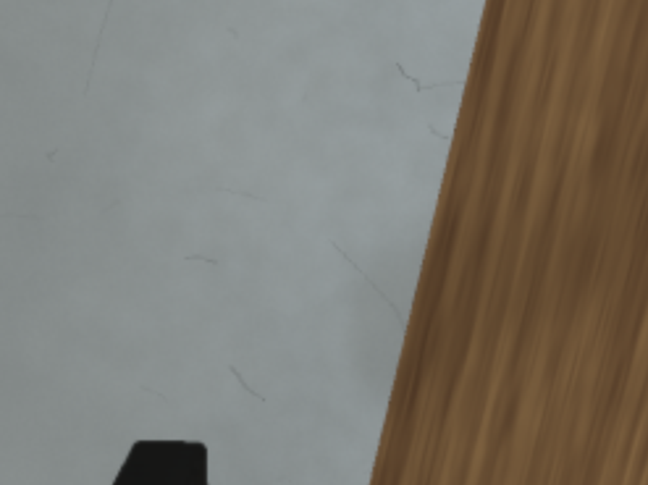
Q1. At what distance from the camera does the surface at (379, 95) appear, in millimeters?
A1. 187 mm

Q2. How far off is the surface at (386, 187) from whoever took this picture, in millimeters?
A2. 190 mm

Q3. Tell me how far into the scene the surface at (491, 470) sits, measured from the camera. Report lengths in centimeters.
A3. 19.9 cm

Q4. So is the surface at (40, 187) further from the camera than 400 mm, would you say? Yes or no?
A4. no

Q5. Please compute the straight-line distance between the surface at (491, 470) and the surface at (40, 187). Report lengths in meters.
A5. 0.089 m

